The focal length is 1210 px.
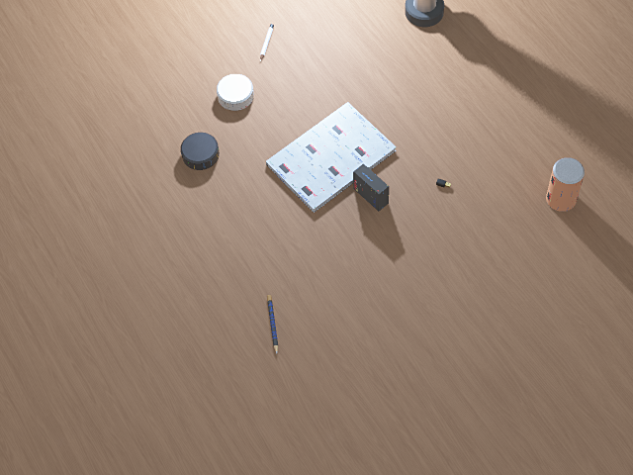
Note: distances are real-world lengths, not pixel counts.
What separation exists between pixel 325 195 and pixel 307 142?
14.6 cm

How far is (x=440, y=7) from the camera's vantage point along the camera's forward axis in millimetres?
2894

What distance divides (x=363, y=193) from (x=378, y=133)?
16.6cm

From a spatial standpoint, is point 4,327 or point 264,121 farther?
point 264,121

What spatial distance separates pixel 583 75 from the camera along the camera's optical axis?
2.824 meters

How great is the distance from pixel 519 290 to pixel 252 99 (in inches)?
30.13

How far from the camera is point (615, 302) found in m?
2.536

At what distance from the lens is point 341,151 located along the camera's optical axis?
272.6cm

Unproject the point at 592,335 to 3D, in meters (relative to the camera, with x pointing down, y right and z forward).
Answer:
(0.203, 0.570, 2.500)

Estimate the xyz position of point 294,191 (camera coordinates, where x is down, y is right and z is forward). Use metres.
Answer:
(-0.102, -0.049, 2.696)

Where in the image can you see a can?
(234, 92)

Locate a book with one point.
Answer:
(329, 156)

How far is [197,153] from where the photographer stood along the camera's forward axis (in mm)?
2714

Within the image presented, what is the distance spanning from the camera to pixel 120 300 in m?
2.580

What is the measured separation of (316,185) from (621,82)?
2.484ft

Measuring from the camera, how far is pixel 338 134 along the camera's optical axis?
2750 millimetres

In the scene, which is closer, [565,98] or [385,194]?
[385,194]

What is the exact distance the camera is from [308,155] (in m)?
2.724
